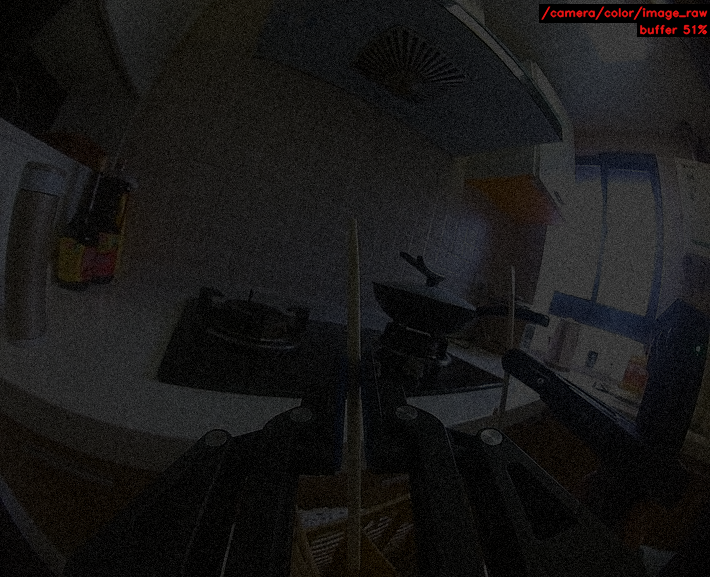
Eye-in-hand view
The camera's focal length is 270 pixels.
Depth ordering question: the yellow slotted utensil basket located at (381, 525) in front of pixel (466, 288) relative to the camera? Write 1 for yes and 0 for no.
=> 1
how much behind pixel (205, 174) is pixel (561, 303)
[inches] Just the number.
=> 25
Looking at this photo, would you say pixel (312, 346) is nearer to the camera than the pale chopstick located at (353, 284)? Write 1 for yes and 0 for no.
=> 0
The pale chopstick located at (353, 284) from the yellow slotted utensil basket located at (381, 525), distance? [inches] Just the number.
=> 6
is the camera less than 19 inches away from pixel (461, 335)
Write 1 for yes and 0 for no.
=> 0
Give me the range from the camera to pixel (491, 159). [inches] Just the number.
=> 37
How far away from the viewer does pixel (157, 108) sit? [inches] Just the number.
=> 19
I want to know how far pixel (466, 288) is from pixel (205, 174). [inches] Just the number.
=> 44
